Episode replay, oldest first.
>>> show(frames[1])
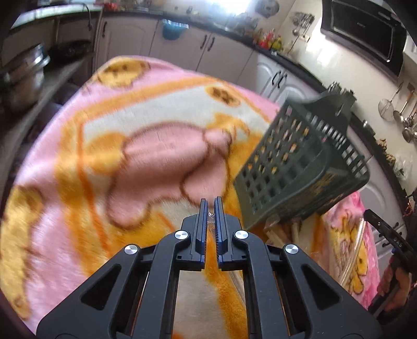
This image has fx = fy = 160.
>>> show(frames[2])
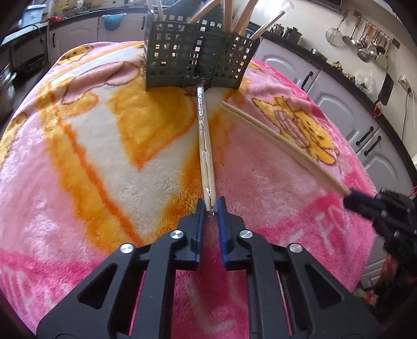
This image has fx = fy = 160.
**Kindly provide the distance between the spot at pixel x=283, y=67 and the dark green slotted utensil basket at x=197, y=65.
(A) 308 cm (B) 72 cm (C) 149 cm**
(B) 72 cm

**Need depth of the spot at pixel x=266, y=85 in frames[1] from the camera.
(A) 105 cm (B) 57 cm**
(A) 105 cm

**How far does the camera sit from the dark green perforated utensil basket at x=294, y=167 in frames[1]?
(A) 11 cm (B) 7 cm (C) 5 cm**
(A) 11 cm

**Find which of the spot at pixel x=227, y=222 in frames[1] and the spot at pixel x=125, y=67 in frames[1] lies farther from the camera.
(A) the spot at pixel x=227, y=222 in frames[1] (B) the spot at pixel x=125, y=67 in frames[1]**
(B) the spot at pixel x=125, y=67 in frames[1]

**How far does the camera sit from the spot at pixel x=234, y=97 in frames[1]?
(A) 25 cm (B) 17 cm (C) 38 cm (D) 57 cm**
(C) 38 cm

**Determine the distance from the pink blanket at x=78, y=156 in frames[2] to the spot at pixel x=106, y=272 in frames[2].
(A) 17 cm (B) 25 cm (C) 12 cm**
(C) 12 cm

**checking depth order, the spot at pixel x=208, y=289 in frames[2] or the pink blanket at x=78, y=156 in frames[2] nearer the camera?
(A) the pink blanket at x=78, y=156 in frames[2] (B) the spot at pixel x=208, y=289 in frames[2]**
(B) the spot at pixel x=208, y=289 in frames[2]

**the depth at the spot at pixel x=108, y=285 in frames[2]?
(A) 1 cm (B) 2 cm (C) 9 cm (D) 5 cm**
(D) 5 cm

